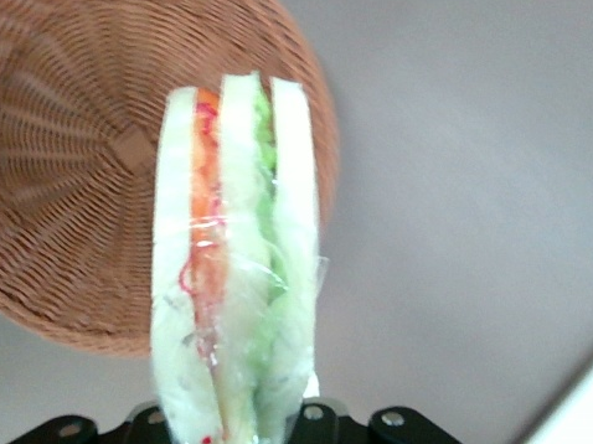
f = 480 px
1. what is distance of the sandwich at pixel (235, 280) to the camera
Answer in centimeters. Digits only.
10.7
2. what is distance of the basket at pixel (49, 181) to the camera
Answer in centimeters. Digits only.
37.0
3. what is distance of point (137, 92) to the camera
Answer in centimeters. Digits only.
35.8
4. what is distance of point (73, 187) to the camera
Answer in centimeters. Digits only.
37.1
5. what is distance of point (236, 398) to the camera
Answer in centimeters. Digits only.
10.5
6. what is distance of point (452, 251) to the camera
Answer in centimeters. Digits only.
39.4
